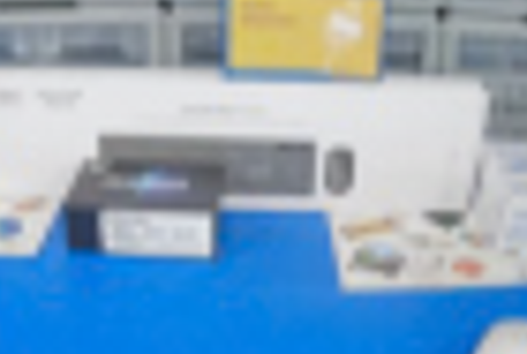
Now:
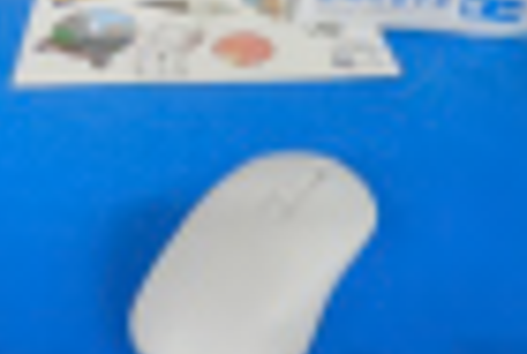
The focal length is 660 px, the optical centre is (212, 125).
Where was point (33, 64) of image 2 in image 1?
[350, 278]
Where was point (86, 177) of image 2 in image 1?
[405, 338]
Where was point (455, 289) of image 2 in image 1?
out of view
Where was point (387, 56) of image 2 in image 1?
out of view
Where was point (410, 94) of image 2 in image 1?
out of view
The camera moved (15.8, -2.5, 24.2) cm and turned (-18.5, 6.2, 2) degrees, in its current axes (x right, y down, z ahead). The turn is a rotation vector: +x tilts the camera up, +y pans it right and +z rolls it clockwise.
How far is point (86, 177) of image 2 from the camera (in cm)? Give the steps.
Same point in image 1: (405, 338)
Lens distortion: too large to triangulate
Depth by eye: about 29.3 cm
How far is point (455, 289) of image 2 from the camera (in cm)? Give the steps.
Same point in image 1: out of view, so can't triangulate
Depth by eye: about 25.1 cm
